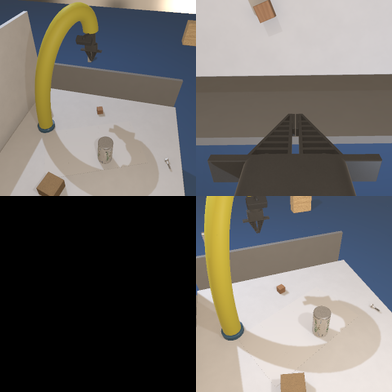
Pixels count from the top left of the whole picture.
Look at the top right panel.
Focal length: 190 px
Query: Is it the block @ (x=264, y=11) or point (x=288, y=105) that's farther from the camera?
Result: Looks like point (x=288, y=105).
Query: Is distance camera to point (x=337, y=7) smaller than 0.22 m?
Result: no
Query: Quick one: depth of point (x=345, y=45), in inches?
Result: Somewhere near 17.0 in.
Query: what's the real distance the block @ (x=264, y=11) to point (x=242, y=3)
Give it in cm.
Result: About 6.0 cm, straight-line.
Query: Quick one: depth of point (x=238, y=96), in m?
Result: Looks like 0.543 m.
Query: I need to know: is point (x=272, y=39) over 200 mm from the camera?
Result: yes
